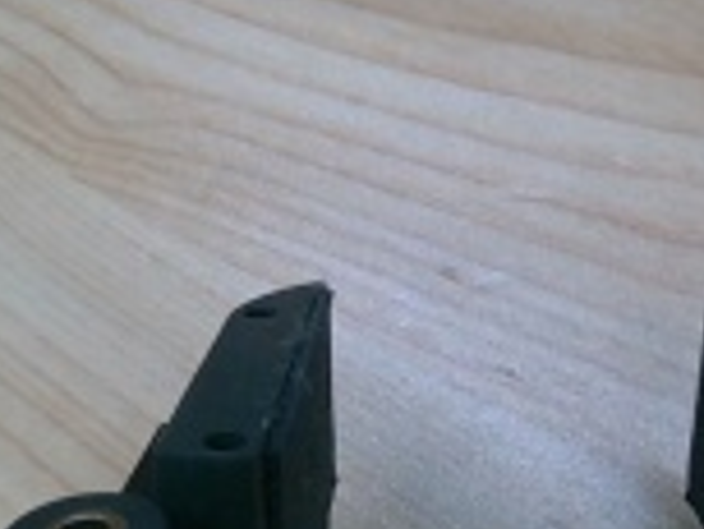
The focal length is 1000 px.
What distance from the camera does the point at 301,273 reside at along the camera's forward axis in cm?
13.5

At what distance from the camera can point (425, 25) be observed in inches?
6.30

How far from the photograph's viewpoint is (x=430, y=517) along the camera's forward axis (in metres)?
0.113

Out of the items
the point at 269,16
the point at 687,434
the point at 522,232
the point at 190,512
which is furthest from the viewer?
the point at 269,16

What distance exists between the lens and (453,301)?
12.9 centimetres

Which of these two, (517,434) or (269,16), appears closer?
(517,434)

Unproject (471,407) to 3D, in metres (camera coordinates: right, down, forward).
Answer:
(0.015, 0.017, 0.120)

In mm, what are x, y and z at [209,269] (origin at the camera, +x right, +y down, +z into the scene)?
(-19, 1, 137)

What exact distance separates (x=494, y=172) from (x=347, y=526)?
5.5 cm

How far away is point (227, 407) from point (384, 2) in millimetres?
100

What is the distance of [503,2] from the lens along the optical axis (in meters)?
0.161

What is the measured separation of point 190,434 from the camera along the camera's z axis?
0.251ft

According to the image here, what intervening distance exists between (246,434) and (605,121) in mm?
88

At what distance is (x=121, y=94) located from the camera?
0.523 ft

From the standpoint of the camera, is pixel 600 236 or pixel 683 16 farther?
pixel 683 16

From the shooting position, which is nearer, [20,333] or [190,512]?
[190,512]

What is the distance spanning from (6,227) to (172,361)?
1.39 inches

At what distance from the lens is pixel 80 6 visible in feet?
0.567

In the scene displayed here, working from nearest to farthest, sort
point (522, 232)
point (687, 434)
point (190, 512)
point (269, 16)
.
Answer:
1. point (190, 512)
2. point (687, 434)
3. point (522, 232)
4. point (269, 16)

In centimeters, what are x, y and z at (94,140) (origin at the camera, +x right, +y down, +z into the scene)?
(-3.8, -1.8, 15.4)

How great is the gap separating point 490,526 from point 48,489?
5.3cm

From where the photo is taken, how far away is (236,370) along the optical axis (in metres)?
0.087
